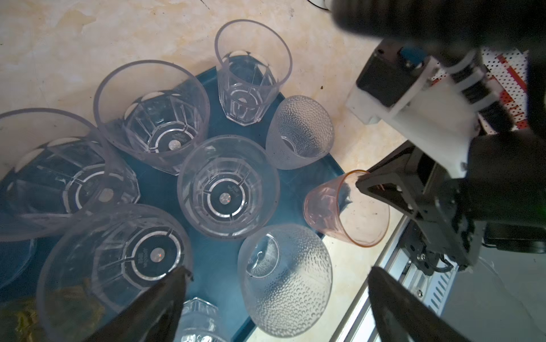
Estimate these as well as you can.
Q: How far do the fingertips need to slide left or right to match up with the dark teal tray seen at <218, 276>? A rough figure will do.
A: Centering the tool tip on the dark teal tray seen at <218, 276> calls for a sideways translation of 7 cm left.
Q: Along the approach direction, how far is the dark teal tray seen at <218, 276> past the fingertips? A rough figure will do.
A: Looking down the gripper's axis, the fingertips are behind the dark teal tray seen at <218, 276> by 8 cm.
